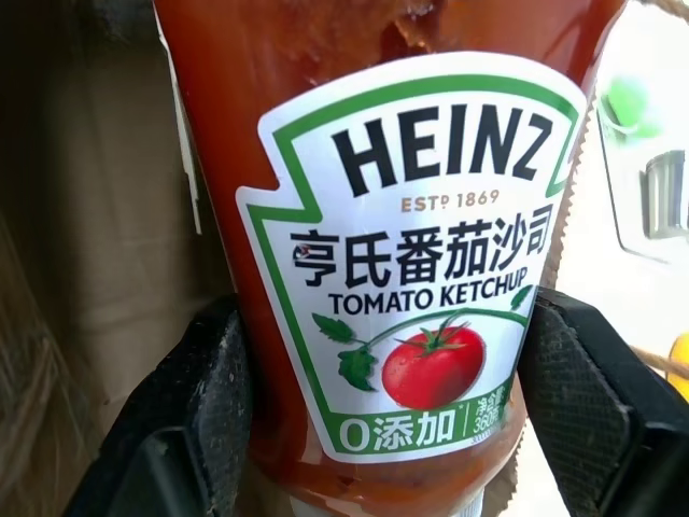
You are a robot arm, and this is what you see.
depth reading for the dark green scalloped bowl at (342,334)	dark green scalloped bowl not visible
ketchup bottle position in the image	(387,270)
